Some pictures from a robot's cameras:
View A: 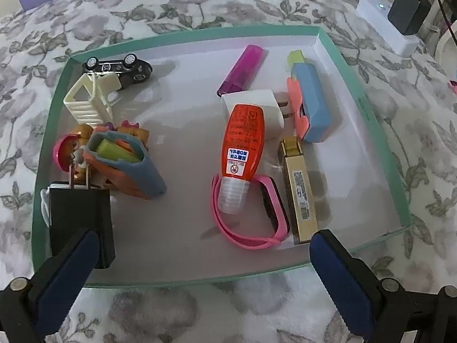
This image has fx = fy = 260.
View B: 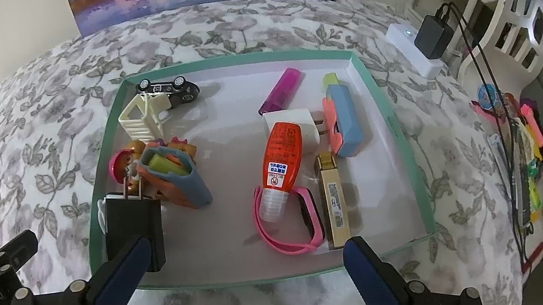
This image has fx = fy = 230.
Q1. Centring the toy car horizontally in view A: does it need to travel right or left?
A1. Right

